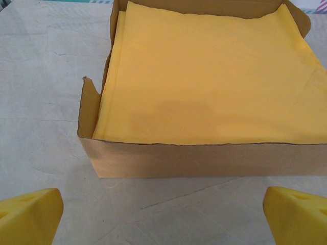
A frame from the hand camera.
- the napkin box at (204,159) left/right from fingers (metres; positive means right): 0.03
